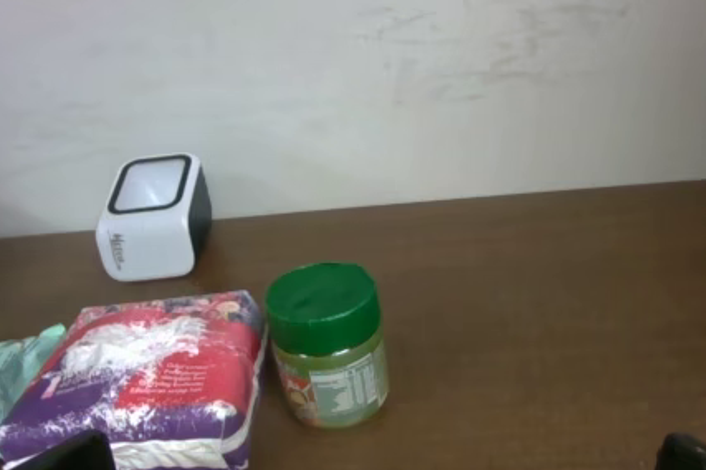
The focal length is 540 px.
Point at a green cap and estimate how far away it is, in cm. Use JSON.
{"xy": [323, 302], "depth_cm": 30.4}
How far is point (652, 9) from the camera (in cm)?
52.5
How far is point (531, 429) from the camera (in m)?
0.32
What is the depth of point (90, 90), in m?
0.57
